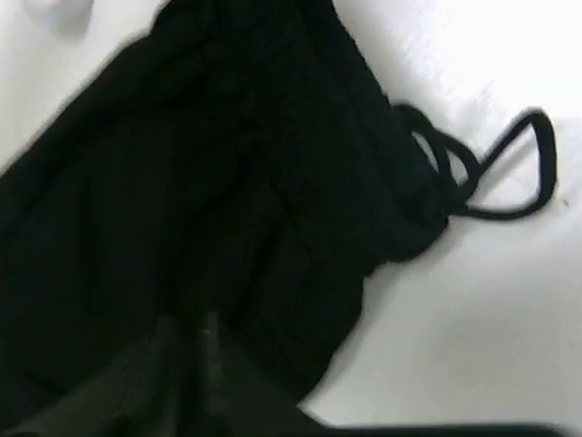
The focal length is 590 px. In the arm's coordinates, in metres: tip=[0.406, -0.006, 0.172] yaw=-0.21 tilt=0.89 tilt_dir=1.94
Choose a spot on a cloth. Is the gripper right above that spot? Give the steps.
Cloth: pixel (234, 172)
Where the gripper would land: (342, 262)
Offset right in the picture ≈ -0.044 m
Offset up in the picture ≈ 0.035 m
Picture right, in the arm's axes = (cos(yaw), sin(yaw)) = (cos(-0.21), sin(-0.21)) = (0.978, -0.208)
Picture up, in the arm's axes = (-sin(yaw), cos(yaw)) = (0.208, 0.978)
Move = offset right × picture right + offset up × picture up = -0.044 × (0.978, -0.208) + 0.035 × (0.208, 0.978) = (-0.036, 0.043) m
Target = tip + move = (0.406, -0.006) + (-0.036, 0.043) = (0.370, 0.037) m
Distance to move = √((-0.036)² + 0.043²) = 0.056 m
Lined up (within 0.02 m)? 0.056 ≥ 0.02, so no
